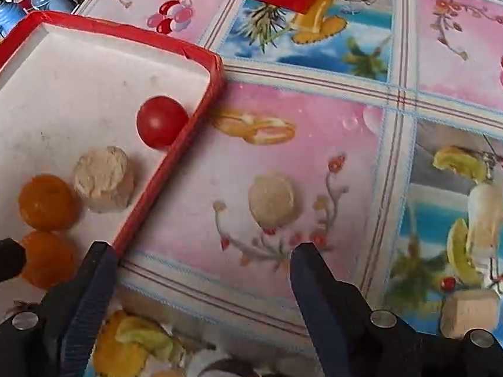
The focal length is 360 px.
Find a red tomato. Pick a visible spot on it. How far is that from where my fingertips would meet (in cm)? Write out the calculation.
Where the fingertips would meet: pixel (204, 255), depth ~ 12.9 cm
Red tomato: pixel (160, 118), depth ~ 21.0 cm
Forward = object depth - fingertip depth = 21.0 - 12.9 = 8.1 cm
Right of the fingertips ~ -2.5 cm
Down from the fingertips ~ -5.8 cm
Total distance = sqrt(forward**2 + right**2 + down**2) = sqrt(8.1**2 + (-2.5)**2 + (-5.8)**2) = 10.3 cm
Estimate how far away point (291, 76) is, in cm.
23.5
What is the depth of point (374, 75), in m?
0.219
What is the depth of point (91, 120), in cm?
25.1
